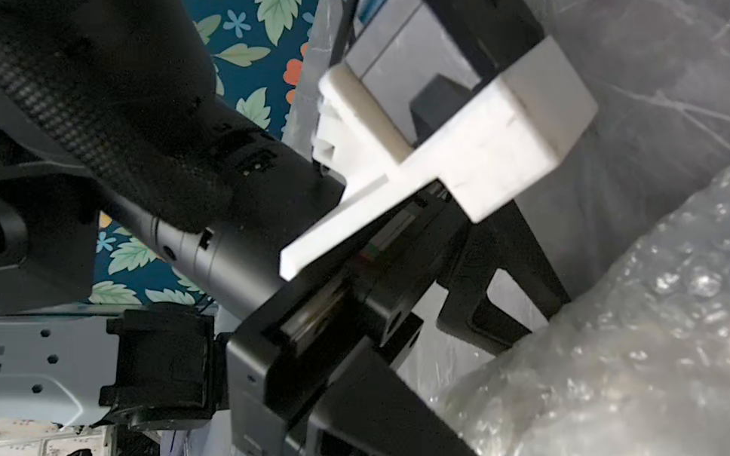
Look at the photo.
| depth reading for the spot at (652, 103) | 170 mm |
| the spot at (354, 402) distance to camera | 137 mm |
| the spot at (176, 169) distance from viewpoint | 157 mm |
| distance to the spot at (180, 358) minus distance to the spot at (81, 265) | 224 mm |
| spatial distance the spot at (176, 169) to the spot at (354, 402) | 80 mm |
| the spot at (99, 101) z-depth | 135 mm |
| sensor-to-spot at (334, 286) distance | 148 mm |
